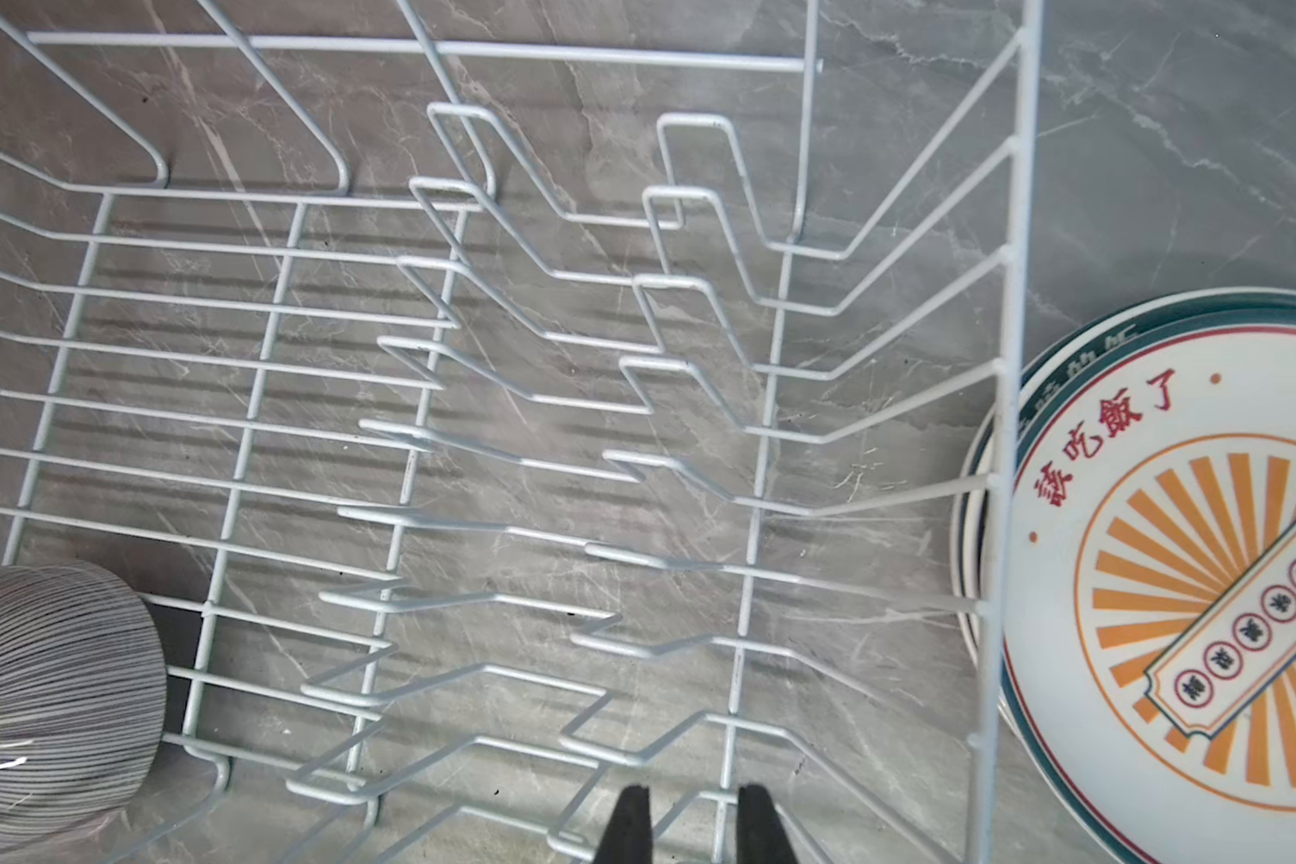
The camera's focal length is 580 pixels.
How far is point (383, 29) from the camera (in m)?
0.30
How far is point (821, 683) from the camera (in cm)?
23.4
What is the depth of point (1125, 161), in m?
0.25
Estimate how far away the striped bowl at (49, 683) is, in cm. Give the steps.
Actual size ≈ 10.2 cm
Opposite edges: (32, 566), (32, 843)
Size in the image = 843 - 566 = 277 px
Distance = focal length × actual size / size in the image = 580 × 10.2 / 277 = 21.4 cm
